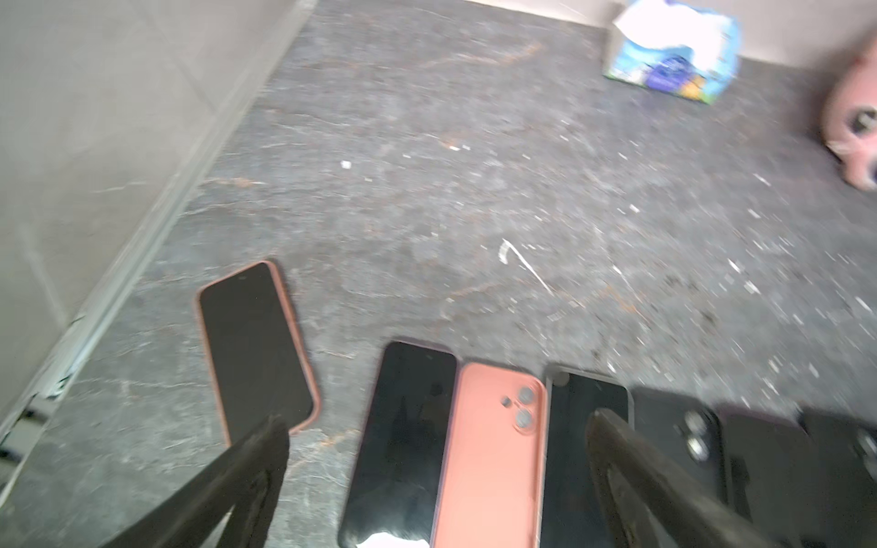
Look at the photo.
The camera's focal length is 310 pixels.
Prompt: For the cased phone at <256, 346> to stay on its side of the gripper but get farther away, must it move right or left in the camera's view?
Response: Left

Prompt: Which half of the picture would contain the cased phone at <256, 346>, right or left, after a flip that keeps the top and bottom edges where they are?
Response: Right

